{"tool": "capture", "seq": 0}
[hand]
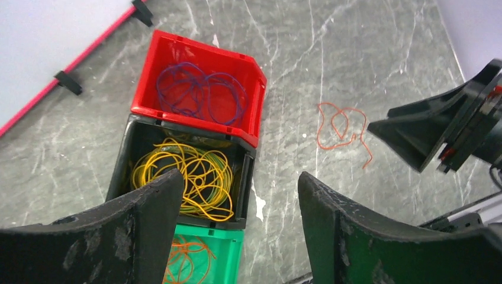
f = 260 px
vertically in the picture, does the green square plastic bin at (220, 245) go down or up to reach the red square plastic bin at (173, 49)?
Up.
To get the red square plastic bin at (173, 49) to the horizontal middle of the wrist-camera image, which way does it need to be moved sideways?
Right.
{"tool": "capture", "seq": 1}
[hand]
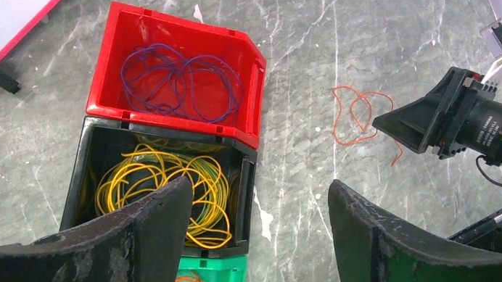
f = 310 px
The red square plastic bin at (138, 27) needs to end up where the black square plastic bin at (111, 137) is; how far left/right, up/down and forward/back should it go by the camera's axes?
Left by 0.018 m, down by 0.117 m, back by 0.021 m.
